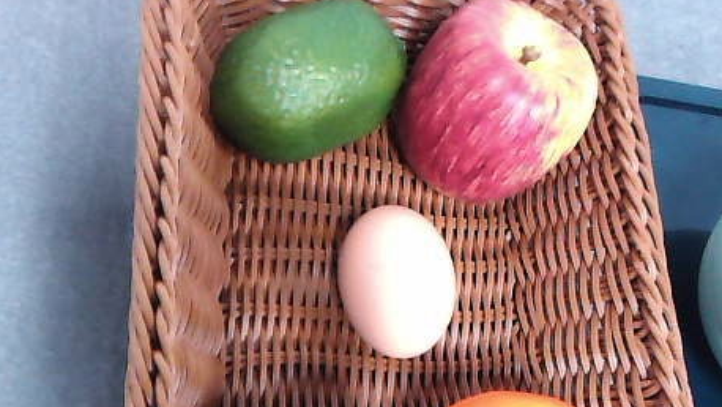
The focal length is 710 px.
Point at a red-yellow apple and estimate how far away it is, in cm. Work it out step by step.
Location: (498, 97)
Opposite edges: (421, 55), (567, 152)
Apparent size = sqrt((567 - 421)**2 + (152 - 55)**2) = 175 px
True size ~ 6.7 cm
Distance = focal length * true size / apparent size = 710 * 6.7 / 175 = 27.2 cm
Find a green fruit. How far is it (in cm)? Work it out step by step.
Location: (309, 78)
Opposite edges: (214, 118), (399, 40)
Apparent size = sqrt((399 - 214)**2 + (118 - 40)**2) = 201 px
True size ~ 7.7 cm
Distance = focal length * true size / apparent size = 710 * 7.7 / 201 = 27.2 cm
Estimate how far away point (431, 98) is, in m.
0.27
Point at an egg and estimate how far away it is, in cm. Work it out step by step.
Location: (394, 272)
Opposite edges: (379, 209), (415, 356)
Apparent size = sqrt((415 - 379)**2 + (356 - 209)**2) = 151 px
True size ~ 5.7 cm
Distance = focal length * true size / apparent size = 710 * 5.7 / 151 = 26.8 cm
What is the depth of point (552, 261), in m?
0.30
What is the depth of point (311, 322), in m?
0.29
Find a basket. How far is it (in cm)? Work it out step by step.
Location: (246, 350)
Opposite edges: (132, 265), (669, 290)
Apparent size = sqrt((669 - 132)**2 + (290 - 265)**2) = 538 px
True size ~ 19.6 cm
Distance = focal length * true size / apparent size = 710 * 19.6 / 538 = 25.9 cm
